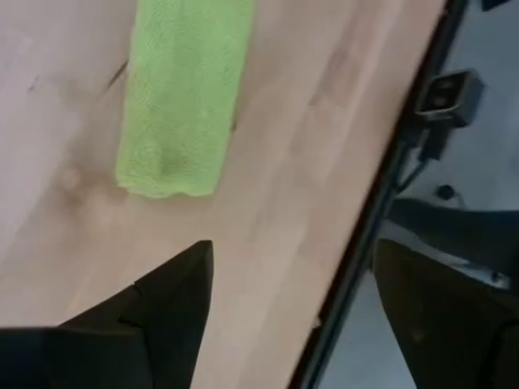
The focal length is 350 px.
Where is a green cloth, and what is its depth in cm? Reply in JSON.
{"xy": [189, 39], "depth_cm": 23.9}
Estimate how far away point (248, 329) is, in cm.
27.5
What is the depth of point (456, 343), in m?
0.068
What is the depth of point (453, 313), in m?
0.069
